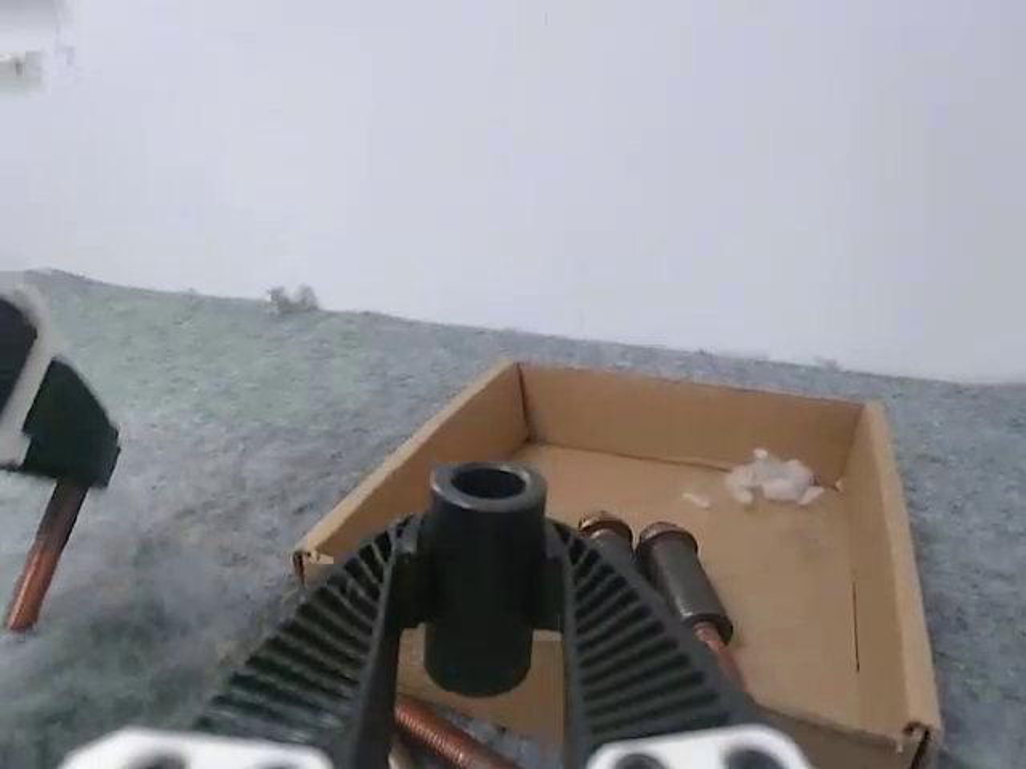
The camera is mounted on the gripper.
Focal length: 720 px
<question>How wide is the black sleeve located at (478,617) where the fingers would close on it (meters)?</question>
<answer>0.018 m</answer>
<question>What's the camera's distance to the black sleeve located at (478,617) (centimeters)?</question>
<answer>11.1 cm</answer>
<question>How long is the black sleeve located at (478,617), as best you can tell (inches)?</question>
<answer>1.5 in</answer>
